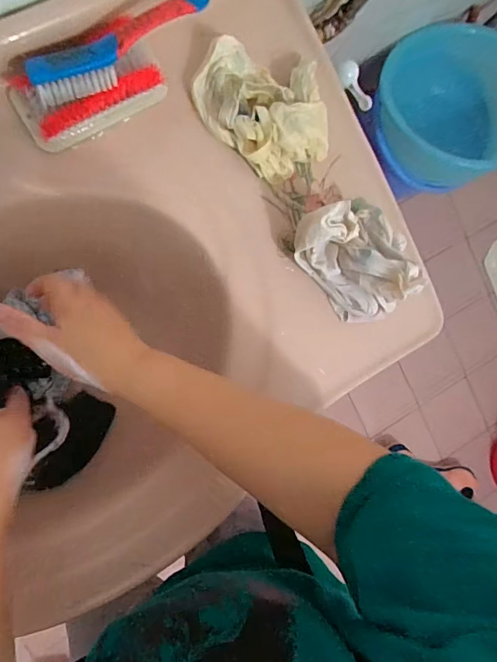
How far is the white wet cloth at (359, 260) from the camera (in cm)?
41.2
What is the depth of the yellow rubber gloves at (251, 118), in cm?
40.9
